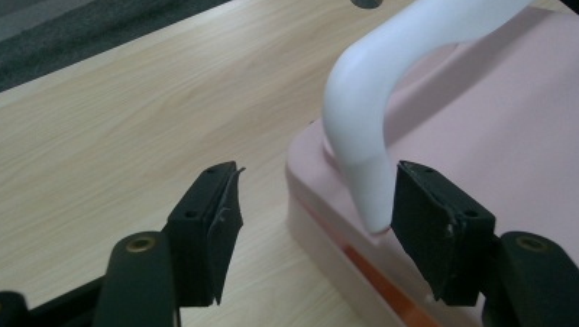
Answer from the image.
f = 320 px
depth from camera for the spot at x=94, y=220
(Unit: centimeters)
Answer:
30.7 cm, roughly.
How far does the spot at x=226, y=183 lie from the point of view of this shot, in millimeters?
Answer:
Estimated at 91 mm.
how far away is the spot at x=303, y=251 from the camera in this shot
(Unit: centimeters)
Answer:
30.8 cm.
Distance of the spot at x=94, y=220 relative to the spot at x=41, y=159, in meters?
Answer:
I'd say 0.094 m.
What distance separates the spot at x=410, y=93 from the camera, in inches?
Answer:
It's 7.8 in away.
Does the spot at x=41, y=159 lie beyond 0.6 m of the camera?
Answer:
nope
